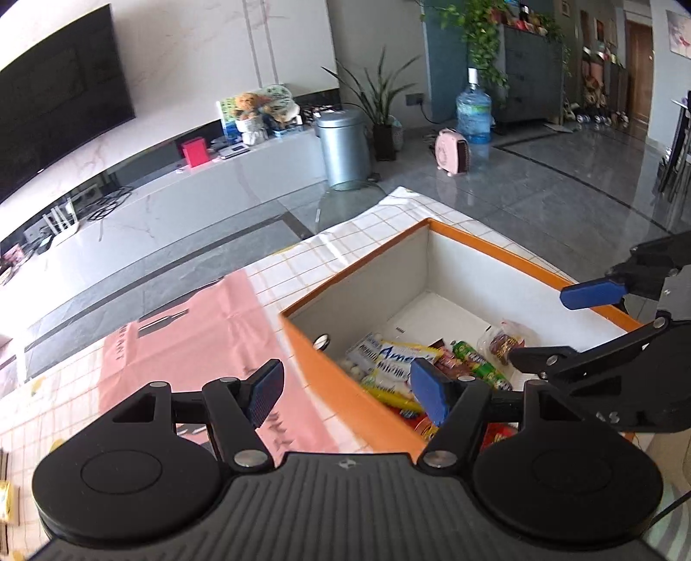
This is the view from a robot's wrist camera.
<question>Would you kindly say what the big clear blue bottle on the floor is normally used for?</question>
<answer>storing drinking water</answer>
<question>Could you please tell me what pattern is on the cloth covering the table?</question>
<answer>a grid of checks</answer>
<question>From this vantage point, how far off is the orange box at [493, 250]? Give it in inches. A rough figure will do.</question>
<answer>13 inches.</answer>
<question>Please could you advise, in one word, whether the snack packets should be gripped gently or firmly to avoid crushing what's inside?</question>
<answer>gently</answer>
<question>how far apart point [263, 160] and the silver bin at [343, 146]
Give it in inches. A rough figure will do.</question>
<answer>17 inches.</answer>
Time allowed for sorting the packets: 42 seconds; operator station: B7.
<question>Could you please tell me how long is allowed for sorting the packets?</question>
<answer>42 seconds</answer>
